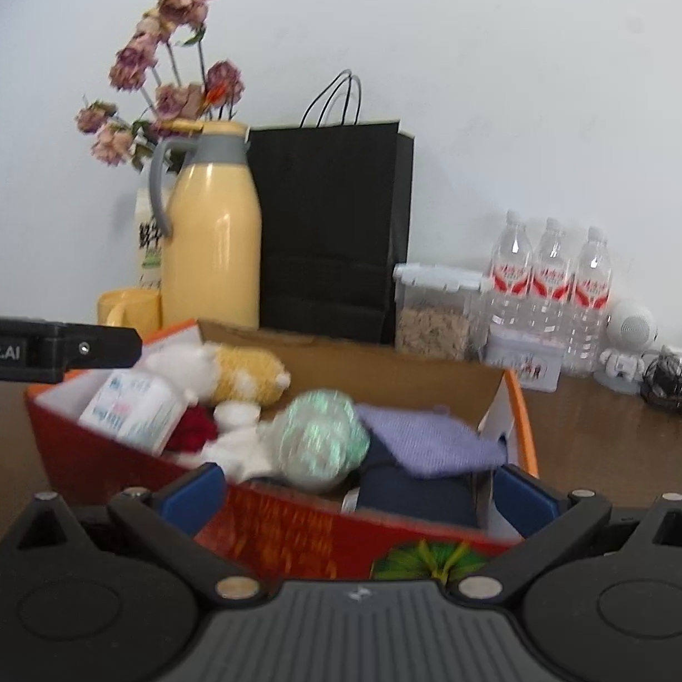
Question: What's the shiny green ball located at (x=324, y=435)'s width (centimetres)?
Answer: 6.1 cm

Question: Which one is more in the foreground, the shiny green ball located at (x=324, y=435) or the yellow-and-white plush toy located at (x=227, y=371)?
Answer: The shiny green ball

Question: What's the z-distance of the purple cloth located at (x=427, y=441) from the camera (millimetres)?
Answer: 257 mm

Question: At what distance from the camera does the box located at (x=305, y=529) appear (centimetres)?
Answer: 17.3 cm

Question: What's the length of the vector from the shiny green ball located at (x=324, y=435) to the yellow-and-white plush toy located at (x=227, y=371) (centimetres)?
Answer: 14.8 cm

